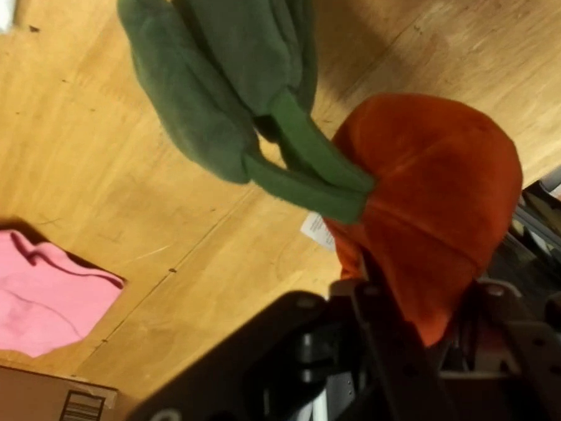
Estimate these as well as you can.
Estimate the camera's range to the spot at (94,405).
0.493m.
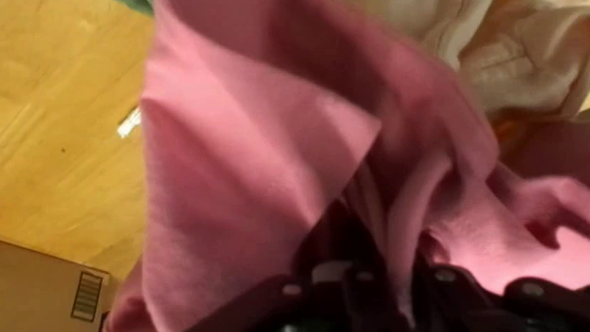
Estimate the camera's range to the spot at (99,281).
0.831m.
